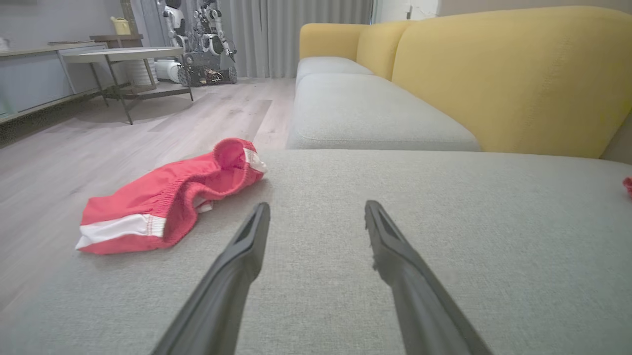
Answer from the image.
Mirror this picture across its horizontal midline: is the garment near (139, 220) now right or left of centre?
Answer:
left
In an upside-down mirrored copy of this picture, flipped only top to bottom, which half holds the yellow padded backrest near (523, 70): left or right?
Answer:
right
